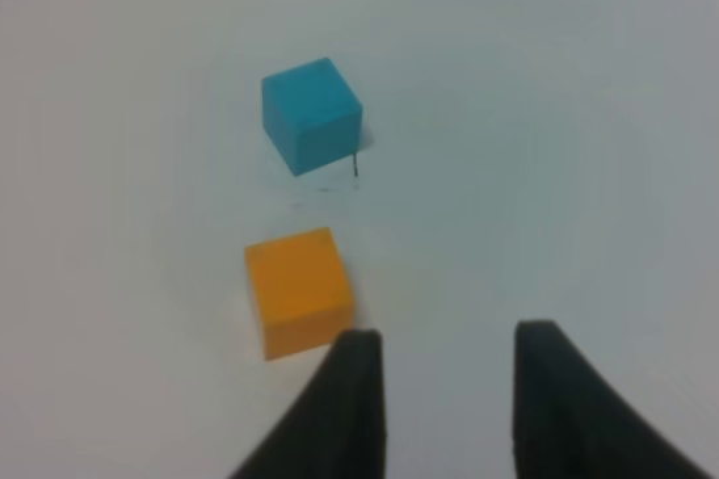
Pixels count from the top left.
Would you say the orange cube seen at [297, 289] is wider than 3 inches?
no
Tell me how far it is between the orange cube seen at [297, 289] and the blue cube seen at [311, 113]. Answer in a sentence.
The orange cube seen at [297, 289] and the blue cube seen at [311, 113] sit about 4.0 inches from each other.
